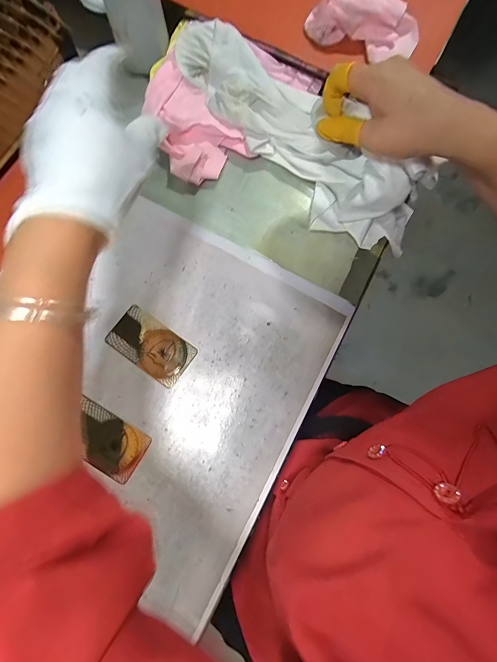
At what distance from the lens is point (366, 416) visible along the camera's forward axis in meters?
0.398

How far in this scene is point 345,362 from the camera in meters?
1.197

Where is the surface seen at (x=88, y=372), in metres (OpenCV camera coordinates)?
(-0.160, 0.041, 0.323)

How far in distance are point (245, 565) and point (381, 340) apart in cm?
97.8

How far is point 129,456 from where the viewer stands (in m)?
0.310

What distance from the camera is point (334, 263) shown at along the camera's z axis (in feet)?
1.200

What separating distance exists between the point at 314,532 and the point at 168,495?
0.170 metres

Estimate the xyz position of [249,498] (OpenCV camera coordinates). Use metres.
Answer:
(0.001, 0.157, 0.304)

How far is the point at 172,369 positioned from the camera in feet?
1.078

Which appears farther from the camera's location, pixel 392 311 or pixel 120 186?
pixel 392 311

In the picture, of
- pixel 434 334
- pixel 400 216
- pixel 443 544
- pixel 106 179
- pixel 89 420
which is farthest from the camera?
pixel 434 334

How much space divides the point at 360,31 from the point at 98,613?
0.560 meters

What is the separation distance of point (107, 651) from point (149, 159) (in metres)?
0.258

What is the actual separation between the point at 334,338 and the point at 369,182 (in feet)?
0.506

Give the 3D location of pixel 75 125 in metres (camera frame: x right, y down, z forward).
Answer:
(-0.100, -0.118, 0.186)

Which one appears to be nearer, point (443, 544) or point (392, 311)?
point (443, 544)

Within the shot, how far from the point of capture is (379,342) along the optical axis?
1193 mm

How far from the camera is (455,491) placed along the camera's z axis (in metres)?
0.163

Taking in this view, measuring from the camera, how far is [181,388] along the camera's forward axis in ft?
1.062

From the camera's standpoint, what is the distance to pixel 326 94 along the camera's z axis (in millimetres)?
278

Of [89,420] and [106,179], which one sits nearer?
[106,179]

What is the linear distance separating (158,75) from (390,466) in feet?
1.535

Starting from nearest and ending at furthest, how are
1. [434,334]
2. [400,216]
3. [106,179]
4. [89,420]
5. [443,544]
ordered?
[443,544], [106,179], [89,420], [400,216], [434,334]
